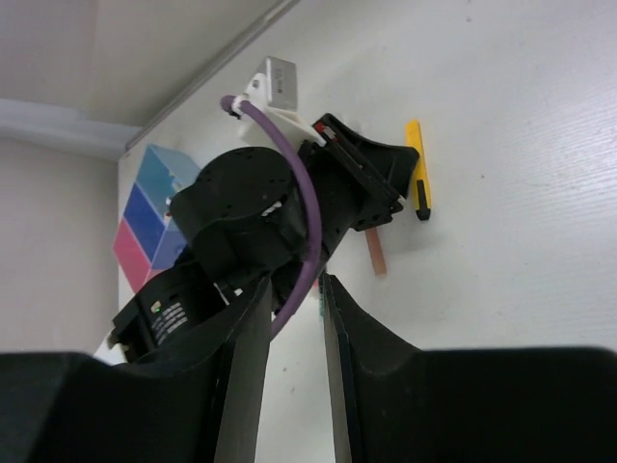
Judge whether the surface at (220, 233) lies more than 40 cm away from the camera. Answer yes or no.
no
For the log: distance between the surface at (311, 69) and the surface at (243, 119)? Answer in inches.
10.1 in
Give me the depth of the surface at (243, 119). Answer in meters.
0.280 m
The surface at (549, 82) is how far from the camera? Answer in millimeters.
307 mm
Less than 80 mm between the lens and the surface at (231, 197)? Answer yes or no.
no
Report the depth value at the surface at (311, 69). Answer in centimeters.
49.6 cm
